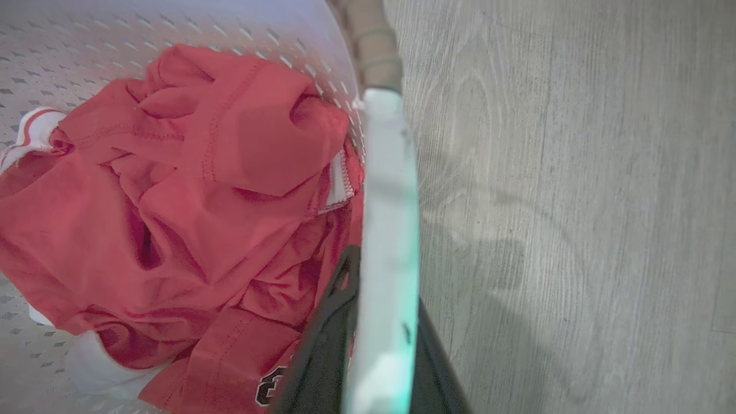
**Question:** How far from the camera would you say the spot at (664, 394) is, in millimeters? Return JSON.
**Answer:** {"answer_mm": 235}

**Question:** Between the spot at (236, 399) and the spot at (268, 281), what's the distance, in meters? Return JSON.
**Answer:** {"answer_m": 0.061}

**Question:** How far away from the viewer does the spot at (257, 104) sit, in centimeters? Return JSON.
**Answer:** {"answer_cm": 11.4}

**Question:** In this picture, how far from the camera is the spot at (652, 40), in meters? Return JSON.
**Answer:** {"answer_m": 0.250}

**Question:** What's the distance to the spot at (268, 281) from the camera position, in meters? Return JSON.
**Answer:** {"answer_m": 0.164}

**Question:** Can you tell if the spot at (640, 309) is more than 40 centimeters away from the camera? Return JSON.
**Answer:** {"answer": false}

